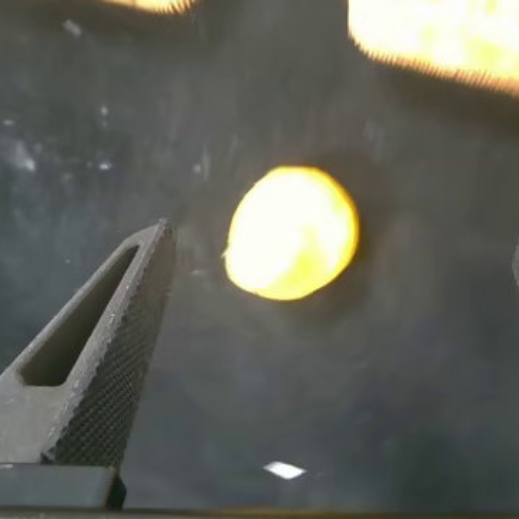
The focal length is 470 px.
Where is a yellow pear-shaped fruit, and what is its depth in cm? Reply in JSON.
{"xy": [291, 245], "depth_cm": 22.7}
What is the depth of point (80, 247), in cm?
31.6
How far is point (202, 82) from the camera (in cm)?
28.8
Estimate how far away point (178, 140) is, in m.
0.295
